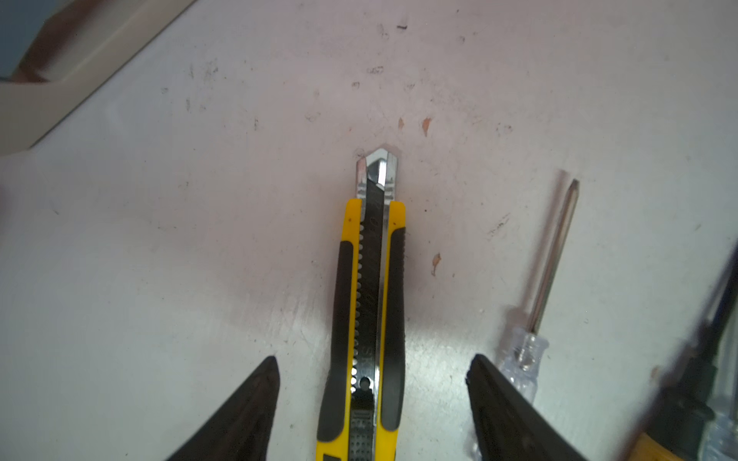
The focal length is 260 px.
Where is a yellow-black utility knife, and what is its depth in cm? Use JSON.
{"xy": [365, 386], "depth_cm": 11.8}
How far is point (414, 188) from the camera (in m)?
0.128
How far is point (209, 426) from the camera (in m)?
0.066
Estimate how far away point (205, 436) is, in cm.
6.3
